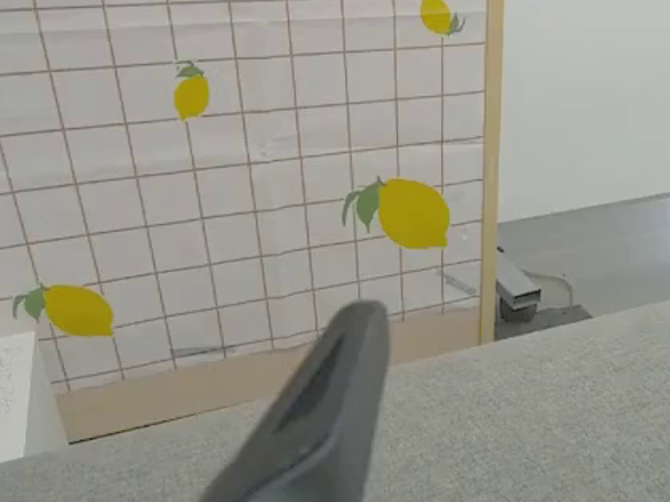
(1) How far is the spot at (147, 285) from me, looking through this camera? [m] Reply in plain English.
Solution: Seen from the camera, the spot at (147, 285) lies at a depth of 0.815 meters.
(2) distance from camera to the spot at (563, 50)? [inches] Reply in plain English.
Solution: Along the camera's viewing axis, the spot at (563, 50) is 39.9 inches out.
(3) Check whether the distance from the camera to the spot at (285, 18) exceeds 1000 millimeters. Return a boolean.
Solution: False
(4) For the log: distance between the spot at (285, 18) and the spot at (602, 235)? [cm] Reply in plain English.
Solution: Measured in 3D, the distance from the spot at (285, 18) to the spot at (602, 235) is 69.3 centimeters.
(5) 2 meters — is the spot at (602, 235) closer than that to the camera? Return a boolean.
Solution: True
